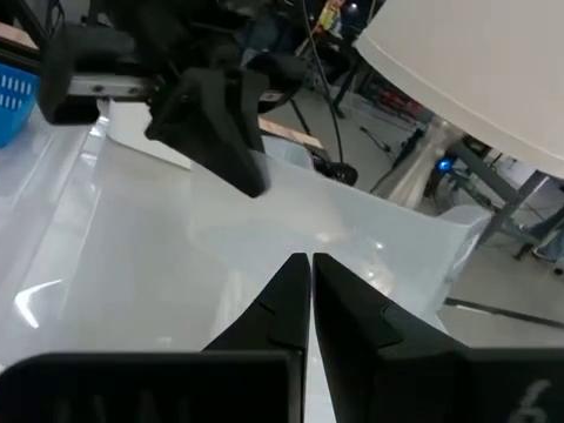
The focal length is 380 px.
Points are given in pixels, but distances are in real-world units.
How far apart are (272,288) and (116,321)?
0.299 m

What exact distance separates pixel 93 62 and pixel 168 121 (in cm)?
5.6

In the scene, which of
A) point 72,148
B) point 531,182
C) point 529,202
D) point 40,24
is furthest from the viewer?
point 529,202

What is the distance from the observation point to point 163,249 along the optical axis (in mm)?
427

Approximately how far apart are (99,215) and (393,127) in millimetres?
4472

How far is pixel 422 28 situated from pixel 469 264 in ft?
9.316

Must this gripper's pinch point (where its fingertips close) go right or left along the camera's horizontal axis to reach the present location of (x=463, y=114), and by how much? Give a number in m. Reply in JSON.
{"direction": "right", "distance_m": 0.129}

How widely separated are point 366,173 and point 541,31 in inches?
116.98

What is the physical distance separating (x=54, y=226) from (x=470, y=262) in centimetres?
297.1

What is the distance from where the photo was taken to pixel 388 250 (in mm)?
204

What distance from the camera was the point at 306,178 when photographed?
21.4cm

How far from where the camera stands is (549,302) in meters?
2.874

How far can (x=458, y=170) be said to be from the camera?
3.481 metres

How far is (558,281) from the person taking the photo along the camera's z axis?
330.3cm

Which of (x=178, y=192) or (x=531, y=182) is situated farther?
(x=531, y=182)

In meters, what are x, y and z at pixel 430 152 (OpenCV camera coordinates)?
(0.160, -0.064, 0.412)

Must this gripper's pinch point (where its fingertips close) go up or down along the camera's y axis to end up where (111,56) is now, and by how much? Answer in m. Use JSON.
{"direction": "up", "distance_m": 0.089}

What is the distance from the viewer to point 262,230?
23.6 cm

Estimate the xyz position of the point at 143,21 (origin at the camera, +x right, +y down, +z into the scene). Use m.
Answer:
(-0.079, -0.108, 0.218)

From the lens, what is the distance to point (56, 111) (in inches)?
7.26

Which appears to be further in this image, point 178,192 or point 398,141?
point 398,141

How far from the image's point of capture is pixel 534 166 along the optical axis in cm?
30.0

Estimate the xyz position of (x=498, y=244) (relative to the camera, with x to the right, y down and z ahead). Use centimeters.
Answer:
(189.3, 29.2, 333.3)

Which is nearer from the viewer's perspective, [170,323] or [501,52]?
[501,52]

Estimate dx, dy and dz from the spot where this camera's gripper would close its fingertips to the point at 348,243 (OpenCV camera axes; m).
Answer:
(0.026, 0.000, 0.102)

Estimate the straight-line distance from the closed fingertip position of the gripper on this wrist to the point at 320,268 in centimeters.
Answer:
1.6

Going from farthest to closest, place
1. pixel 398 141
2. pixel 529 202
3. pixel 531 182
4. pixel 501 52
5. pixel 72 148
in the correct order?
pixel 398 141 > pixel 529 202 > pixel 531 182 > pixel 72 148 > pixel 501 52
